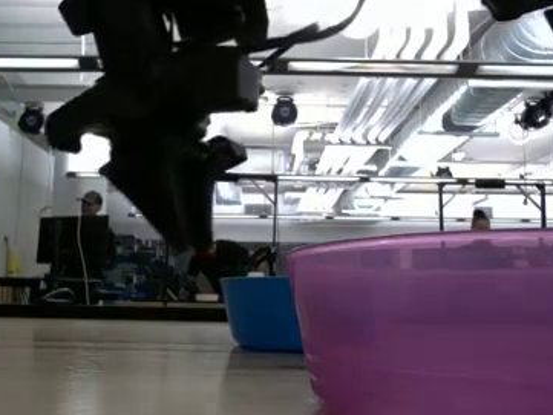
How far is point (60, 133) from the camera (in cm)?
29.7
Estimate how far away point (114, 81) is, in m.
0.29
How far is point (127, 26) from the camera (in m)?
0.36
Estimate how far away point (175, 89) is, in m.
0.35
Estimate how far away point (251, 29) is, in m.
0.40
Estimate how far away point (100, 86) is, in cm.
28.4
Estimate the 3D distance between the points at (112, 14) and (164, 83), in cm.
7.5
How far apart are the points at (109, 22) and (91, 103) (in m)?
0.12
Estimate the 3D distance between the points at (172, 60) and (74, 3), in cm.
9.9
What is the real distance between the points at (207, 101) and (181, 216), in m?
0.09
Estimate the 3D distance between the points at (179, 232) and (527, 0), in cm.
26.6
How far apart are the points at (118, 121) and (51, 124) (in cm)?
4.3
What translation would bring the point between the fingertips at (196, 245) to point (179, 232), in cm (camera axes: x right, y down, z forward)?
-1.0, -0.9, -1.8
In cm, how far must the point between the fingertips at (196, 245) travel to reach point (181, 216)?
2.9
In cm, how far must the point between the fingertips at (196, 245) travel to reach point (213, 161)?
6.9
